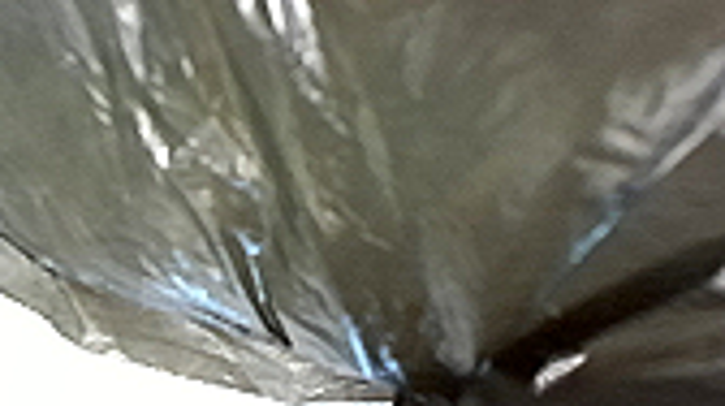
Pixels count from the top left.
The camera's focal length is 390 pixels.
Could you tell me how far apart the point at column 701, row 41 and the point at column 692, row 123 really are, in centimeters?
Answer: 1.5 cm
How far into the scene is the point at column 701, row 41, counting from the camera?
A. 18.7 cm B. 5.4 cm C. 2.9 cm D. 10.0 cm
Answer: B
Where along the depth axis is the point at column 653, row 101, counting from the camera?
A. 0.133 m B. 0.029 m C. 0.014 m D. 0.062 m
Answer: D
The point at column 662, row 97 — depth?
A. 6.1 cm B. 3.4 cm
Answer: A
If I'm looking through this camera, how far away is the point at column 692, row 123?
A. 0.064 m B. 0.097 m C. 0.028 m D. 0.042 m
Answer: A
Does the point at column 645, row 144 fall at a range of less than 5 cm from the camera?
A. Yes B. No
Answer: B
